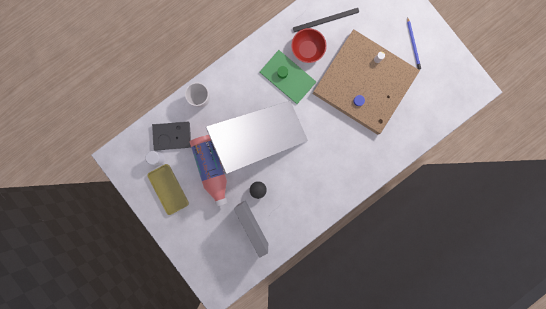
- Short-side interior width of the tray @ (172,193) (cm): 5.4 centimeters
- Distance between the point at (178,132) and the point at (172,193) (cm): 15.3 centimeters
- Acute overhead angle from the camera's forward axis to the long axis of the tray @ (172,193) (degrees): 31 deg
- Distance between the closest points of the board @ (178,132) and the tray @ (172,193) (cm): 3.7 centimeters
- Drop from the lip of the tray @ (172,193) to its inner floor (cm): 0.8 centimeters
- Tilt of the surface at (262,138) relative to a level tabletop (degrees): 32 deg
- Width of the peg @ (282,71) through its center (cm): 2.7 centimeters
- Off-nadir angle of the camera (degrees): 3 deg
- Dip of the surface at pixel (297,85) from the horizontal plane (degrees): 0 deg
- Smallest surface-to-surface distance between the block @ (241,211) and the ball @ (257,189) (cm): 2.1 centimeters
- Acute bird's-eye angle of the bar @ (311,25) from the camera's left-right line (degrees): 17 deg
